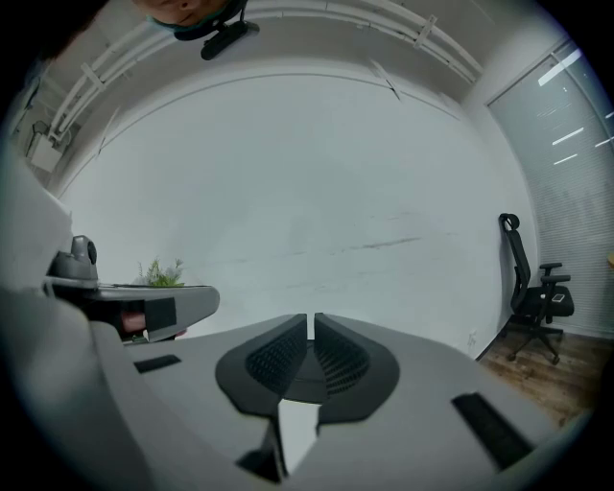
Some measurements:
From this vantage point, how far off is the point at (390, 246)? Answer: 51.1 centimetres.
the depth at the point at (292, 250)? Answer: 47.0 centimetres.
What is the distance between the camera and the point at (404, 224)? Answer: 52.8 centimetres.
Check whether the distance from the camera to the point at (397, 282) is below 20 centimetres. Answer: No.
